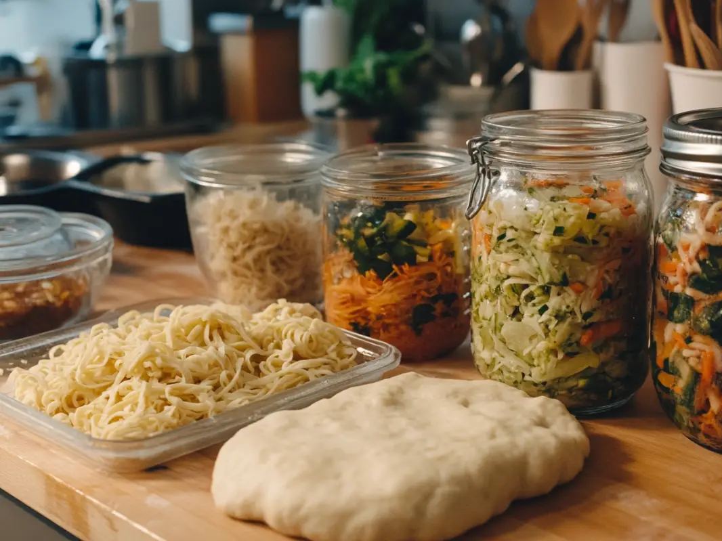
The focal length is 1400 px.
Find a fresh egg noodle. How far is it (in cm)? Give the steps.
Position in the image: (179, 366)
Opposite edges: (16, 395), (345, 337)
Size in pixels = √((345 - 16)² + (395 - 337)²) = 334 px
Actual size ≈ 20.9 cm
Distance = focal length × actual size / size in pixels = 1400 × 20.9 / 334 = 87.6 cm
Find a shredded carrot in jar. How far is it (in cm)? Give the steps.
Position in the image: (402, 299)
Opposite edges: (326, 291), (467, 307)
Size in pixels = √((467 - 326)² + (307 - 291)²) = 142 px
Actual size ≈ 9.7 cm
Distance = focal length × actual size / size in pixels = 1400 × 9.7 / 142 = 95.6 cm
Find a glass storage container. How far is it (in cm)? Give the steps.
Position in the image: (561, 254)
Opposite edges: (557, 110), (571, 410)
Size in pixels = √((571 - 557)² + (410 - 110)²) = 300 px
Actual size ≈ 18.5 cm
Distance = focal length × actual size / size in pixels = 1400 × 18.5 / 300 = 86.3 cm
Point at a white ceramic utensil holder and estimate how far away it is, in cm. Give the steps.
Position in the image: (636, 93)
Opposite edges: (620, 42), (662, 200)
Size in pixels = √((662 - 620)² + (200 - 42)²) = 163 px
Actual size ≈ 13.1 cm
Distance = focal length × actual size / size in pixels = 1400 × 13.1 / 163 = 112.5 cm
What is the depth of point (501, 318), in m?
0.870
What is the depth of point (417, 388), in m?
0.868
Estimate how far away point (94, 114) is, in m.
1.624
